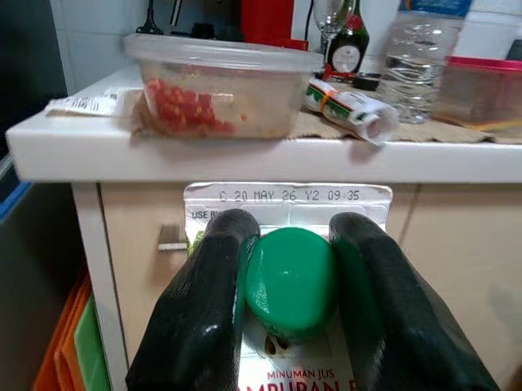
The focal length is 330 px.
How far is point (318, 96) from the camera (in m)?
0.32
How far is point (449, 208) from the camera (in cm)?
33.4
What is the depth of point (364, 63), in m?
0.76
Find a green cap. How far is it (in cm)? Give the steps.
Pixel: (290, 277)
Endpoints: (291, 227), (291, 338)
Size in pixels = 338 - 227 = 111 px
True size: about 2.9 cm
Distance = focal length * true size / size in pixels = 330 * 2.9 / 111 = 8.6 cm
